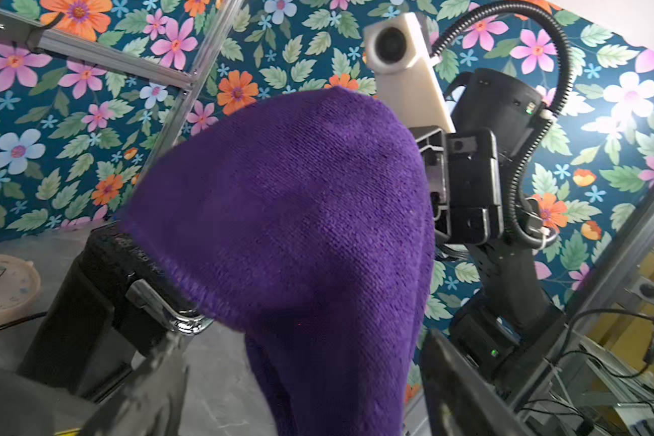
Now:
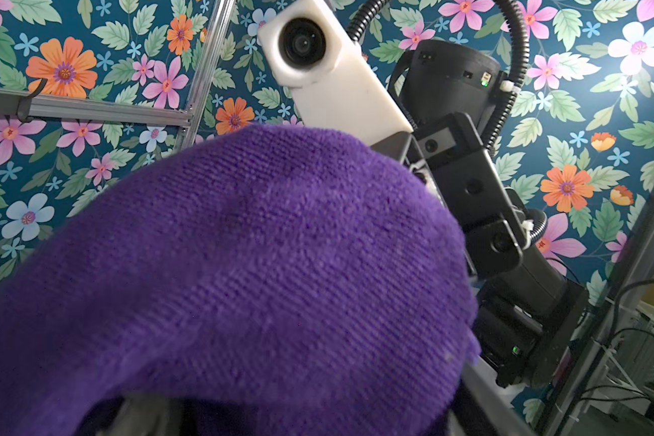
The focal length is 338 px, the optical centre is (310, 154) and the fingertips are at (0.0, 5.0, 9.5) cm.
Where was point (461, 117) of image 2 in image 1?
[486, 132]
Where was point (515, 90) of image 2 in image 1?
[551, 119]
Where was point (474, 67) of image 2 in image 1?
[522, 97]
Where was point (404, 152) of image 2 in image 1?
[426, 136]
